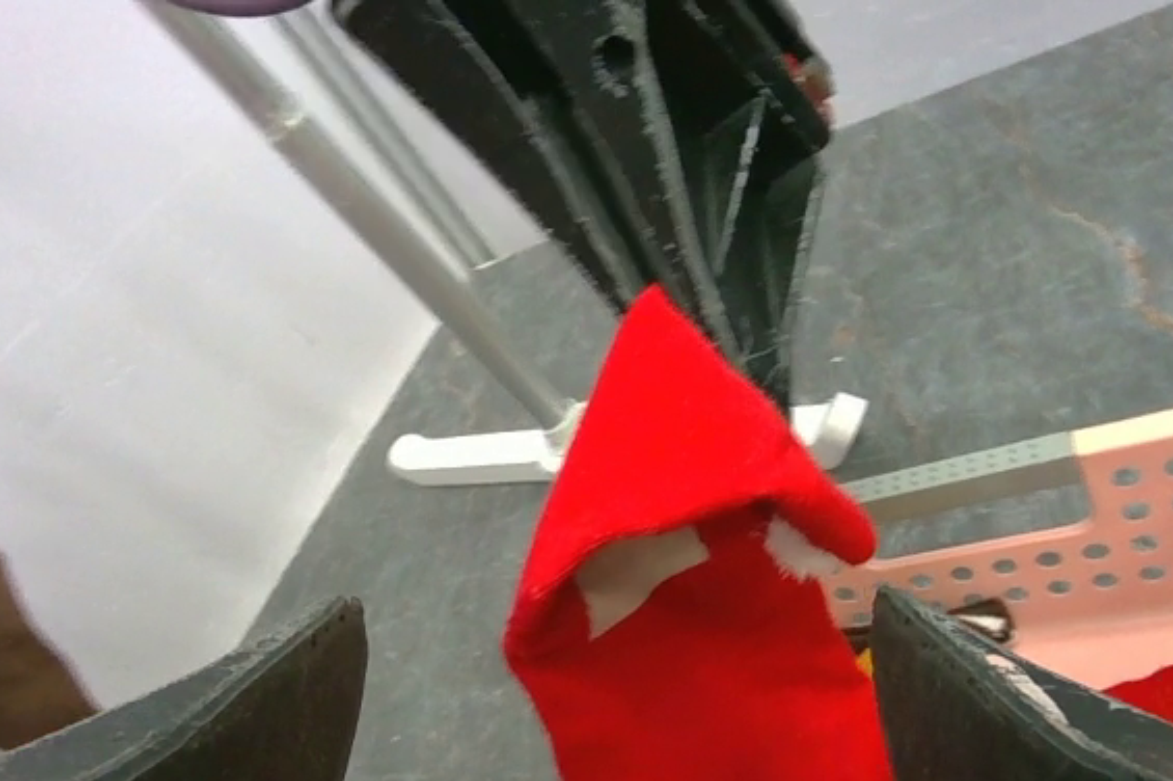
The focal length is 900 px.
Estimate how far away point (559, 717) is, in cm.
16.9
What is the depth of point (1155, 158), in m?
0.476
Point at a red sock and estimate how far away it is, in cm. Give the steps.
Position in the image: (677, 653)
Opposite edges: (541, 721), (824, 599)
Apparent size = sqrt((824 - 541)^2 + (721 - 599)^2) = 308 px
Actual size ≈ 6.5 cm
Distance from the camera = focal length * actual size / apparent size = 900 * 6.5 / 308 = 19.0 cm
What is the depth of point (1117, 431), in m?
0.274
